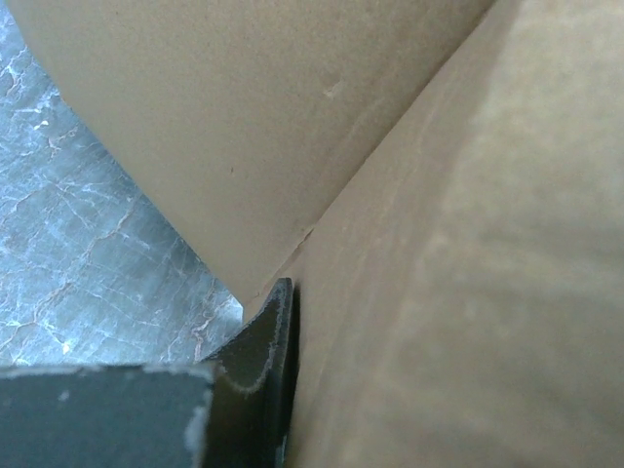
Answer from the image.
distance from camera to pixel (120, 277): 28.0 cm
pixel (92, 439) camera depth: 3.0 cm
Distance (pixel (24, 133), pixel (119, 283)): 11.9 cm
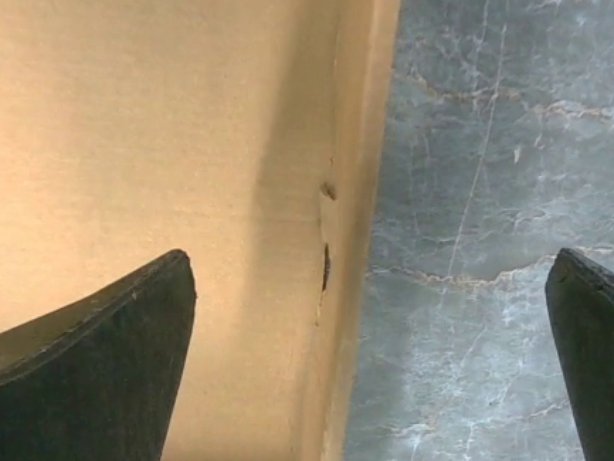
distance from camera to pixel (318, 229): 19.5 cm
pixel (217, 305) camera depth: 20.4 cm
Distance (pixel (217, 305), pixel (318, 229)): 4.1 cm
